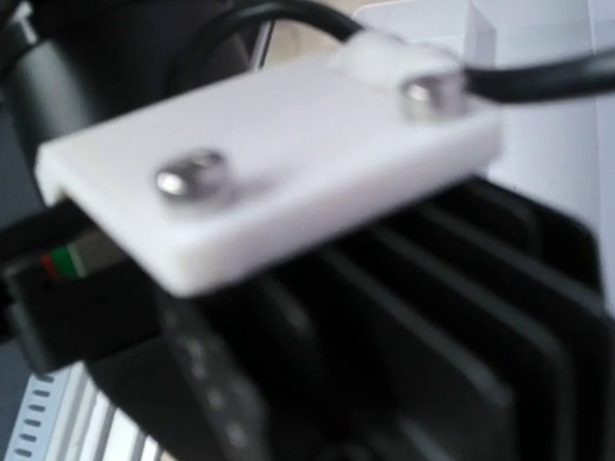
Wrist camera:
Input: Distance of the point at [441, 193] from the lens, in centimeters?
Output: Around 5.8 centimeters.
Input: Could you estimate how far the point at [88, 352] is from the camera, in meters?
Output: Around 0.102 meters.
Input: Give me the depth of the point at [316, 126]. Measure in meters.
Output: Around 0.063 meters.
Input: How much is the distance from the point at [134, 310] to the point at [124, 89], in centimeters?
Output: Around 4.2 centimeters.
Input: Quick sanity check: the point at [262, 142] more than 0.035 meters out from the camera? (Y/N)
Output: Y.
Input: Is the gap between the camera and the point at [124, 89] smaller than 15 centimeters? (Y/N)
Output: Y.
